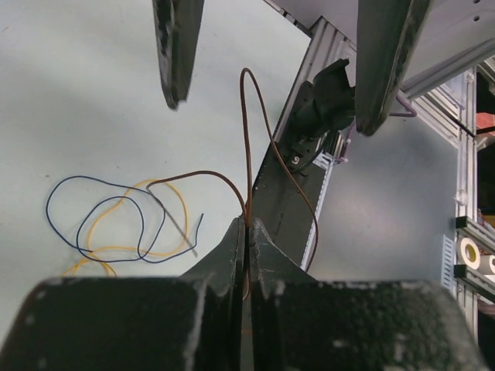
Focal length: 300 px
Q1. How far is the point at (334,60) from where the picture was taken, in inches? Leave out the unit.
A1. 26.9

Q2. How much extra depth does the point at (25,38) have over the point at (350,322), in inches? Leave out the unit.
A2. 14.2

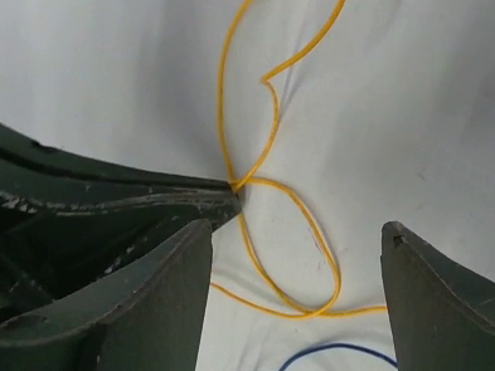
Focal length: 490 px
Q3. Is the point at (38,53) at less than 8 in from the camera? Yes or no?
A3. no

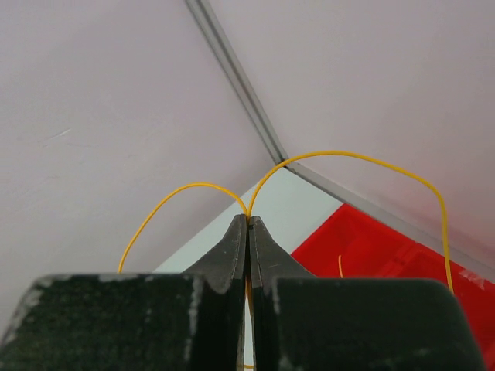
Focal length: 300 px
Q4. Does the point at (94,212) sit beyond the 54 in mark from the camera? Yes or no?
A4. no

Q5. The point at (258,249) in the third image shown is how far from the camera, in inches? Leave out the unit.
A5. 3.9

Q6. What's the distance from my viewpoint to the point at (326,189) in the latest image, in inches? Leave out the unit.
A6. 25.0

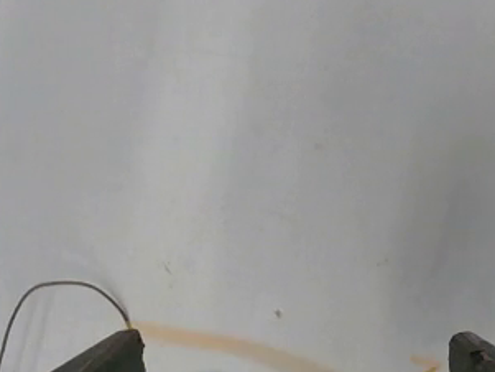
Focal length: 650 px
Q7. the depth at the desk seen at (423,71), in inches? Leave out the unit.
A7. 12.0

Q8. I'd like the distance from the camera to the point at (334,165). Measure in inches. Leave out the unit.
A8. 12.6

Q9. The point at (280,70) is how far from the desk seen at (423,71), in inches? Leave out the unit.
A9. 2.9

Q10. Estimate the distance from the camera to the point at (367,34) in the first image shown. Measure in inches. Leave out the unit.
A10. 4.0

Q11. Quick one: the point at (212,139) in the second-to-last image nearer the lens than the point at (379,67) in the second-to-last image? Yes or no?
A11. no

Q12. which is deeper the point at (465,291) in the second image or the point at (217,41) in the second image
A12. point at (217,41) in the second image

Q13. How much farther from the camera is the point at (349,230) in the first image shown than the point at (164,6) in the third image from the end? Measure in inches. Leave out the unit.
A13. 12.6

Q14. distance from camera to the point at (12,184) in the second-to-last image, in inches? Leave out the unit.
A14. 20.7

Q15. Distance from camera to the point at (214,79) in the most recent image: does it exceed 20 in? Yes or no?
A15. no

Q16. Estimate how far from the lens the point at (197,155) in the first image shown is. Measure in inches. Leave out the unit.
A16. 18.1

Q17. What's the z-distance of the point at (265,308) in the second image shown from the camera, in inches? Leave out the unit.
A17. 8.9

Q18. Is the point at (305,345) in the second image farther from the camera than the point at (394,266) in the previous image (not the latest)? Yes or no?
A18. no

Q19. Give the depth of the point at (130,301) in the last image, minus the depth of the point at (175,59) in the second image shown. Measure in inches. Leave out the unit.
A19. 4.9

